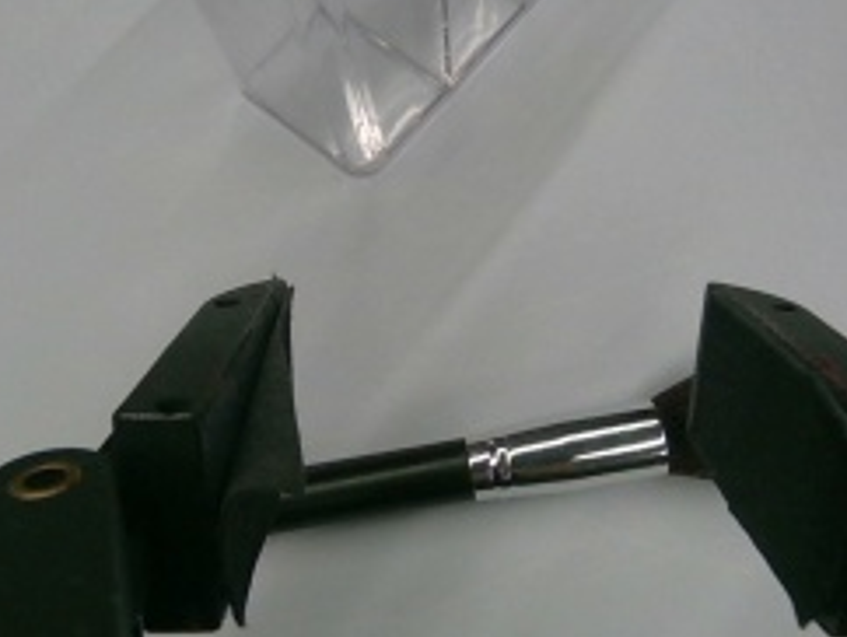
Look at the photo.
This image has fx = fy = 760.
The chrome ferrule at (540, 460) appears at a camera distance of 0.19 meters.
